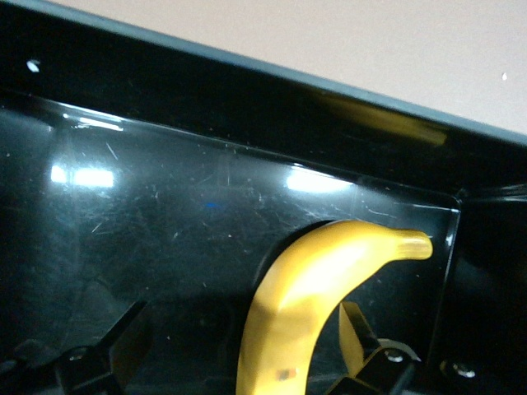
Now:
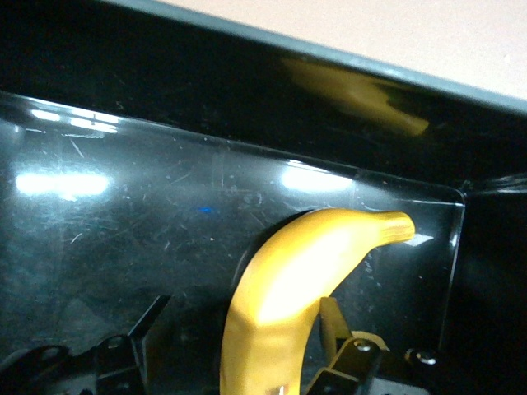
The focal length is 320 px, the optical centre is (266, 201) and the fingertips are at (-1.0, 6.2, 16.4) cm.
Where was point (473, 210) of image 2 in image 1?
[468, 216]
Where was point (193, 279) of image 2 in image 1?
[212, 271]
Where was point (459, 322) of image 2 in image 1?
[452, 316]
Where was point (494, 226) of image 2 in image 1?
[486, 231]
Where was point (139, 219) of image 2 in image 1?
[165, 216]
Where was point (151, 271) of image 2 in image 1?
[175, 263]
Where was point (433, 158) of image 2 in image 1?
[433, 169]
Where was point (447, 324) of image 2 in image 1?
[440, 319]
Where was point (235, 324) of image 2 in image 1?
[257, 319]
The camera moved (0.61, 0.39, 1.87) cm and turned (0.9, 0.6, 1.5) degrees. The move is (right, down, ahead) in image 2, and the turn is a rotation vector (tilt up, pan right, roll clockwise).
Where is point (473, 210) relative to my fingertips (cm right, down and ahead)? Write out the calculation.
Same point in image 1: (468, 216)
Lens distortion: small
Without the rotation = (468, 216) rotated by (-0.9, -0.6, -1.5) degrees = (464, 216)
Disparity in x = 464 - 473 = -9 px, too small to triangulate
Depth ~ 18.5 cm
Right of the camera = (x - centre x) * depth / focal length = (473 - 266) * 18.5 / 320 = 12.0 cm
Down from the camera = (y - centre y) * depth / focal length = (210 - 201) * 18.5 / 320 = 0.5 cm
From the fingertips = (right, down, depth) - fingertips = (12.0, 0.5, 18.5) - (-1.0, 6.2, 16.4) = (13.0, -5.7, 2.1) cm
Between the fingers? no
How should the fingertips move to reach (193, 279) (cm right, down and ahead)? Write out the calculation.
Same point in image 1: (212, 271)
Lens distortion: small
Without the rotation = (212, 271) rotated by (-0.9, -0.6, -1.5) degrees = (210, 278)
Disparity in x = 210 - 193 = 17 px
Pixels from centre = 210 - 266 = -56 px
Depth = (focal length * move right - pixels from centre * move ahead) / disparity = (320 * 0.61 - (-56) * 1.87) / 17 = (195.2 - (-104.72)) / 17 = 299.92 / 17 = 17.6 cm
Right of the camera = (x - centre x) * depth / focal length = (193 - 266) * 17.6 / 320 = -4.0 cm
Down from the camera = (y - centre y) * depth / focal length = (279 - 201) * 17.6 / 320 = 4.3 cm
From the fingertips = (right, down, depth) - fingertips = (-4.0, 4.3, 17.6) - (-1.0, 6.2, 16.4) = (-3.0, -1.9, 1.2) cm
Between the fingers? no
